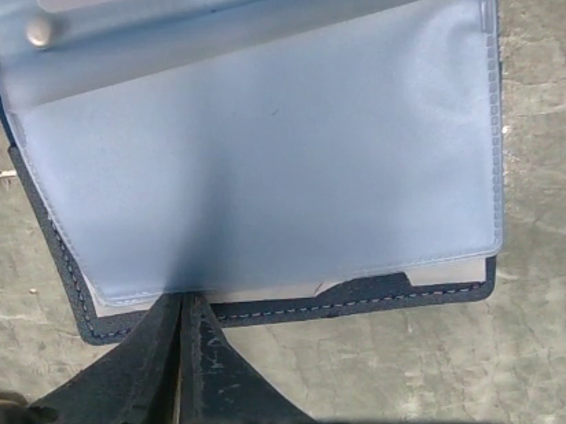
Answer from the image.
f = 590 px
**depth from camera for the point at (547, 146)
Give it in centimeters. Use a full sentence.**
Seen from the camera, the point at (547, 146) lies at a depth of 13.5 cm.

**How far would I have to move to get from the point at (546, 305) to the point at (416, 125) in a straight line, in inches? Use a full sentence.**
Between the point at (546, 305) and the point at (416, 125), the distance is 2.6 in.

